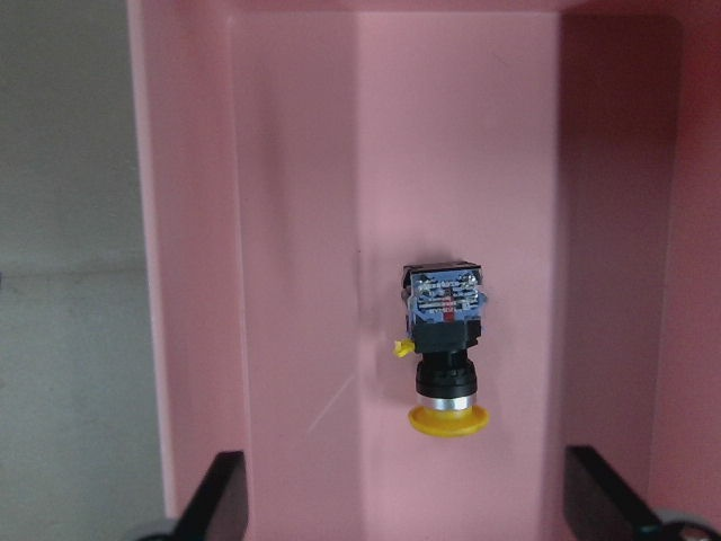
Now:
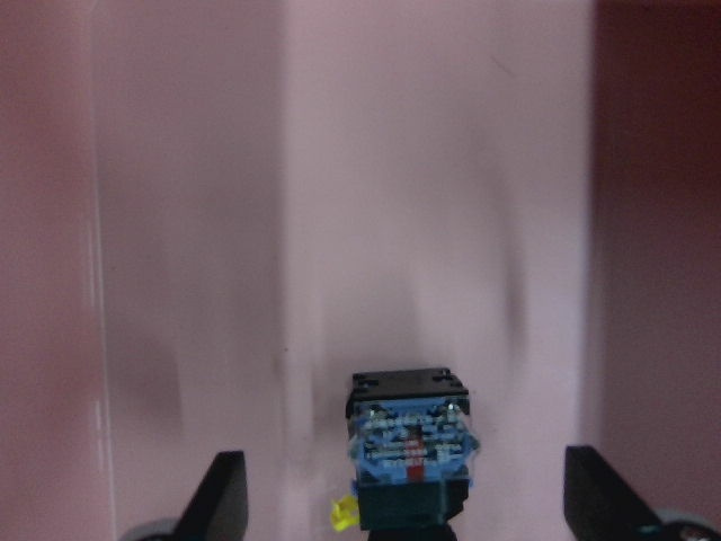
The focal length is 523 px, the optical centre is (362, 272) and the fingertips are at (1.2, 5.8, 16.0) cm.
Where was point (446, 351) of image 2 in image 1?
[463, 252]
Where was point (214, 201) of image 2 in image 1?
[311, 149]
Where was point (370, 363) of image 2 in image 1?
[413, 261]
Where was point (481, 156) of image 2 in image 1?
[486, 120]
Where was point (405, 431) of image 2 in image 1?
[442, 291]
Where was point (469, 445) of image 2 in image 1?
[481, 299]
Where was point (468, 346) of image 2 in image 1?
[477, 248]
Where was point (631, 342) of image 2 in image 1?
[587, 242]
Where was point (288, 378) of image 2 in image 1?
[361, 270]
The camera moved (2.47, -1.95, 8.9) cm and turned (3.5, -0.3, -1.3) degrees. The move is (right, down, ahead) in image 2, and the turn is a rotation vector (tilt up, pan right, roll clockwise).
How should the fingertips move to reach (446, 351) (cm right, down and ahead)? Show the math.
Same point in image 1: (463, 252)
Lens distortion: small
Without the rotation = (463, 252) rotated by (-3.5, 0.3, 1.3) degrees = (466, 286)
Parallax in y = 286 - 351 = -65 px
Pixels from centre = 286 - 272 = 14 px
Depth = (focal length · move down - pixels from centre · move ahead) / parallax = (523 · (-1.95) - 14 · 8.9) / (-65) = (-1019.85 - 124.6) / (-65) = -1144.45 / (-65) = 17.6 cm
Right of the camera = (x - centre x) · depth / focal length = (446 - 362) · 17.6 / 523 = 2.8 cm
Down from the camera = (y - centre y) · depth / focal length = (351 - 272) · 17.6 / 523 = 2.7 cm
From the fingertips = (right, down, depth) - fingertips = (2.8, 2.7, 17.6) - (1.2, 5.8, 16.0) = (1.6, -3.1, 1.6) cm
Would the fingertips close on that exact spot? no
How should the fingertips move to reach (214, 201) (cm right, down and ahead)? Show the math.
Same point in image 1: (311, 149)
Lens distortion: small
Without the rotation = (311, 149) rotated by (-3.5, 0.3, 1.3) degrees = (317, 181)
Parallax in x = 317 - 214 = 103 px
Pixels from centre = 317 - 362 = -45 px
Depth = (focal length · move right - pixels from centre · move ahead) / parallax = (523 · 2.47 - (-45) · 8.9) / 103 = (1291.81 - (-400.5)) / 103 = 1692.31 / 103 = 16.4 cm
Right of the camera = (x - centre x) · depth / focal length = (214 - 362) · 16.4 / 523 = -4.6 cm
Down from the camera = (y - centre y) · depth / focal length = (201 - 272) · 16.4 / 523 = -2.2 cm
From the fingertips = (right, down, depth) - fingertips = (-4.6, -2.2, 16.4) - (1.2, 5.8, 16.0) = (-5.8, -8.0, 0.4) cm
Would the fingertips close on that exact spot? no
